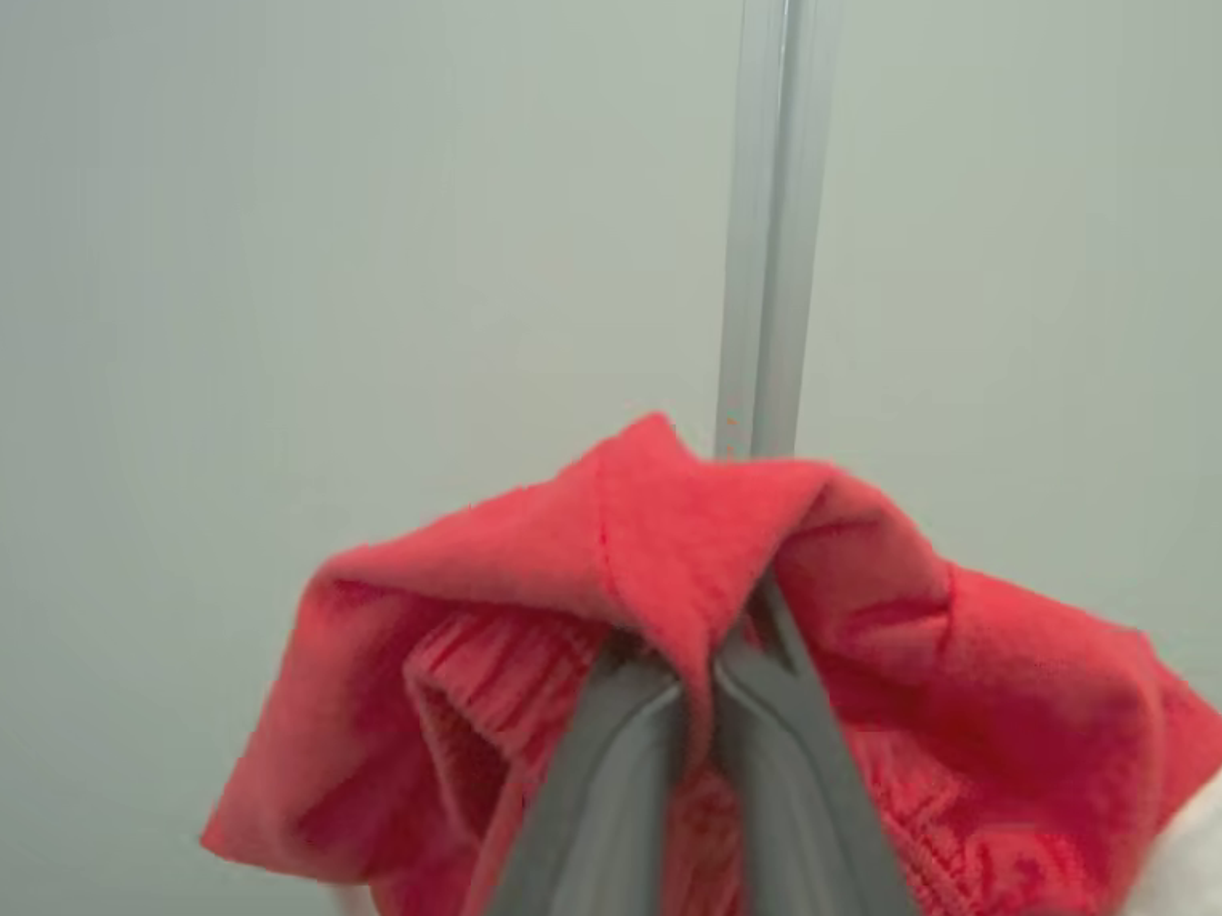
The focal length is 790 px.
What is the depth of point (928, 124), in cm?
61.2
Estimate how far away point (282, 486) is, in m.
0.563
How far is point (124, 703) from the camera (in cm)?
57.7
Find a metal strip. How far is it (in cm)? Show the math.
Position in the image: (750, 425)
Edges: (730, 206), (816, 214)
Size in the image = sqrt((816 - 730)^2 + (214 - 206)^2) = 86 px
Actual size ≈ 7.0 cm
Distance = focal length * actual size / size in the image = 790 * 7.0 / 86 = 64.3 cm
